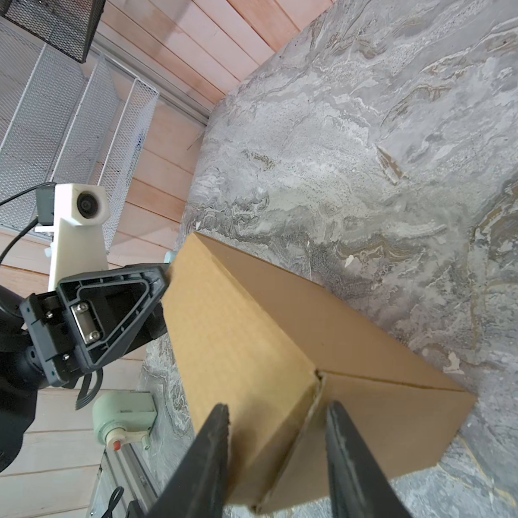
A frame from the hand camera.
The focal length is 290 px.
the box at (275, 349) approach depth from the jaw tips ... 19 millimetres.
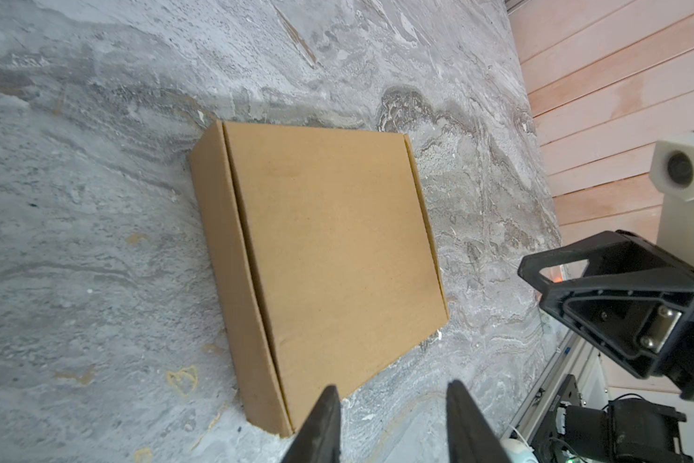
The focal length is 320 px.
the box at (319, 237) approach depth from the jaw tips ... 91 millimetres.
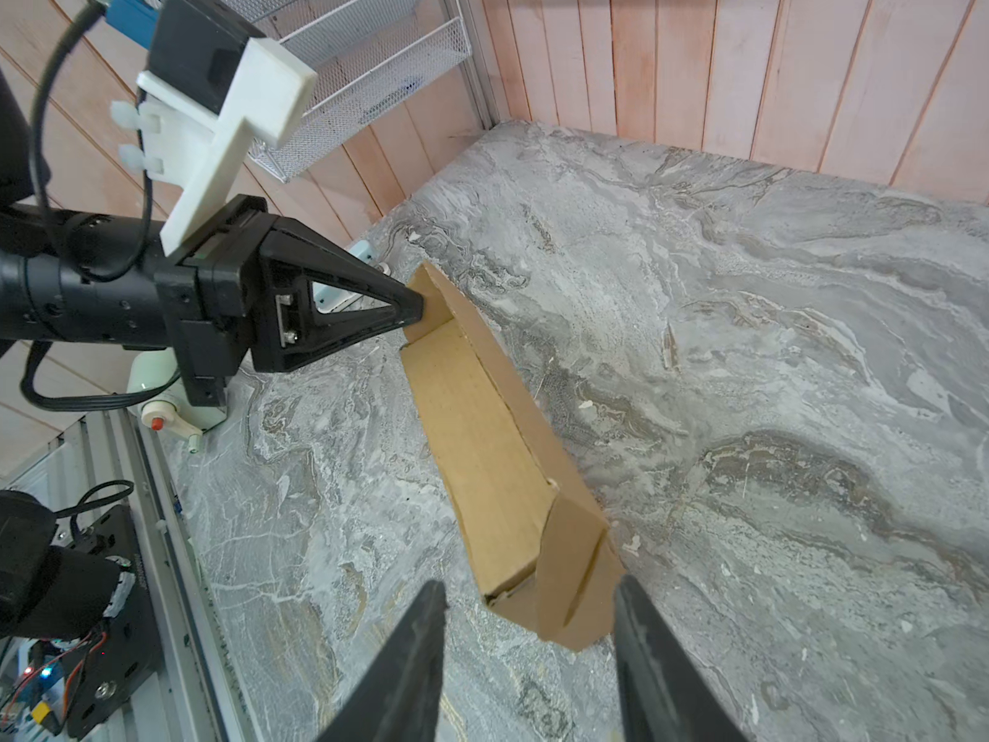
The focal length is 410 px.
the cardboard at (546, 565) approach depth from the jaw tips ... 50 millimetres.
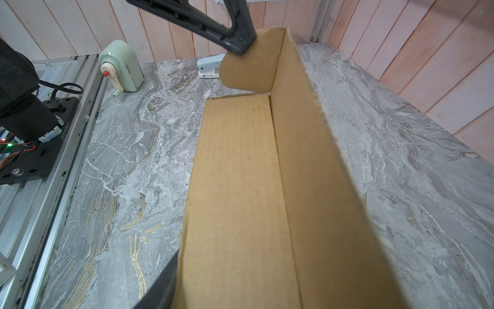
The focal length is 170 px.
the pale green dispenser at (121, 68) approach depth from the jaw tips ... 348 millimetres.
